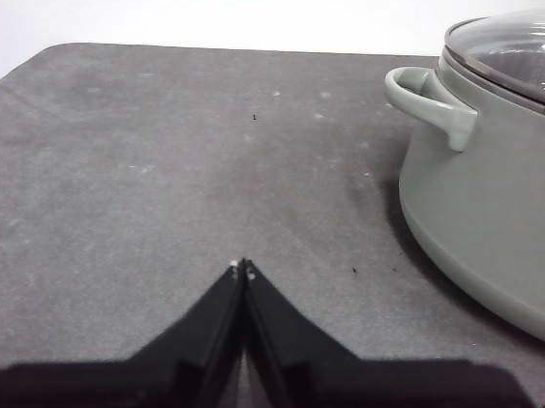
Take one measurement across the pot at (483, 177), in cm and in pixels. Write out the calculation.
Real size ≈ 18.7 cm
Edges: (464, 21), (464, 290)
Size in pixels = 290 - 21 = 269 px
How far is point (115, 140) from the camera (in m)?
0.453
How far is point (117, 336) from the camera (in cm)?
25.3
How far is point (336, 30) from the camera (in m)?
0.728
